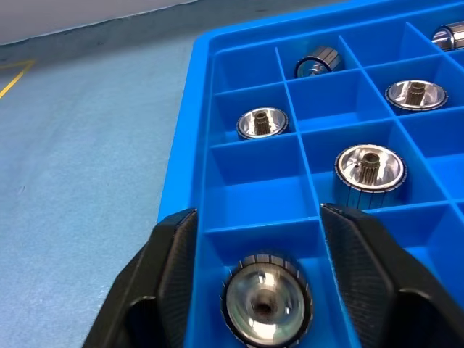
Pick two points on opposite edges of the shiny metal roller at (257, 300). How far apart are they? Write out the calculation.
True size ≈ 3.7 cm
Edges: (222, 302), (312, 299)
Size in the image = sqrt((312 - 222)^2 + (302 - 299)^2) = 90 px
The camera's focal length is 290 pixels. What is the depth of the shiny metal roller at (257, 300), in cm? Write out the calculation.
Distance = focal length * true size / size in the image = 290 * 3.7 / 90 = 11.9 cm
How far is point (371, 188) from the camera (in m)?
0.144
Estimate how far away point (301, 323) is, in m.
0.113
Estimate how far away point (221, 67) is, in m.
0.236
